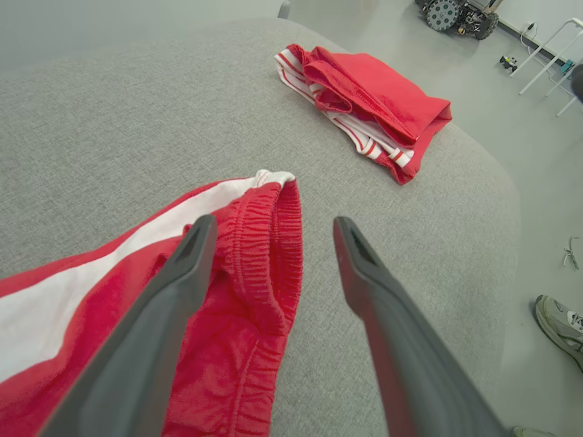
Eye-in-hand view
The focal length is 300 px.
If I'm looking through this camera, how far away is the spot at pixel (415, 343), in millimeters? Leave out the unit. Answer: 65
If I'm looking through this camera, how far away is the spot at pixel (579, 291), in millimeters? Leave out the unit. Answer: 945
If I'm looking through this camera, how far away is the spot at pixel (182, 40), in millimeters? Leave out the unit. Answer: 323
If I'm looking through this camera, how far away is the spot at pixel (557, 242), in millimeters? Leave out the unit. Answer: 1065
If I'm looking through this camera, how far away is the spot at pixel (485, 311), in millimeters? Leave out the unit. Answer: 264
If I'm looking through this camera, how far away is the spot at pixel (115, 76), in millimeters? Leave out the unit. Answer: 248
